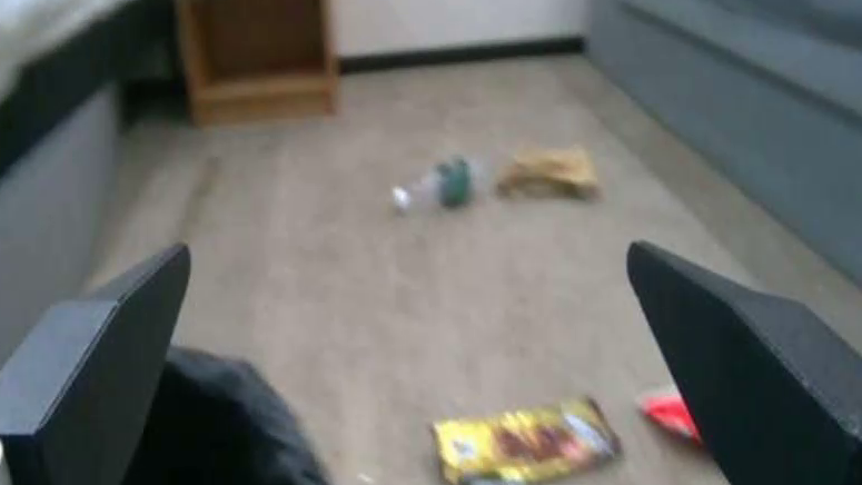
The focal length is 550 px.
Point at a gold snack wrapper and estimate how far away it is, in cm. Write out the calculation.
Pixel: (524, 444)
Edges: (439, 463), (616, 434)
Apparent span = √((616 - 439)² + (463 - 434)²) = 179 px
True span ≈ 20.5 cm
Depth = focal length · true span / apparent span = 550 · 20.5 / 179 = 63.0 cm
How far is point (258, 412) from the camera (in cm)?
28.5
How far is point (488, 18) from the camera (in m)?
1.775
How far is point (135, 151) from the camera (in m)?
1.423
